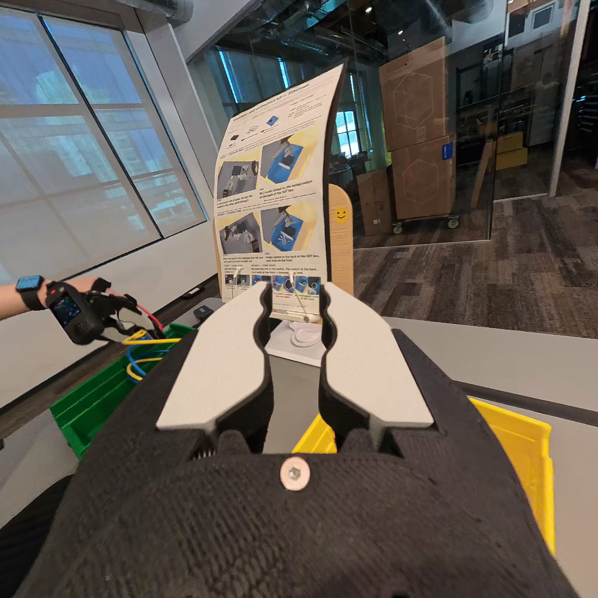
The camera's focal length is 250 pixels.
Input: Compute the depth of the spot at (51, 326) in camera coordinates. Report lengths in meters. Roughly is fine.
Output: about 2.25m
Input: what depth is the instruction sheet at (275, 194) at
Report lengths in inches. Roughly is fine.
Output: about 18in
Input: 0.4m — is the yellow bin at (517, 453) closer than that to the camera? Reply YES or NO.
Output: YES
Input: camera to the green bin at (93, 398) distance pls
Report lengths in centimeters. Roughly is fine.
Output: about 53cm
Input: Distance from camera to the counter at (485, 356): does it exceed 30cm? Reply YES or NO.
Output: YES
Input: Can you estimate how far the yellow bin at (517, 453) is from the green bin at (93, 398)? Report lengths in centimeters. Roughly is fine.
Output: about 72cm
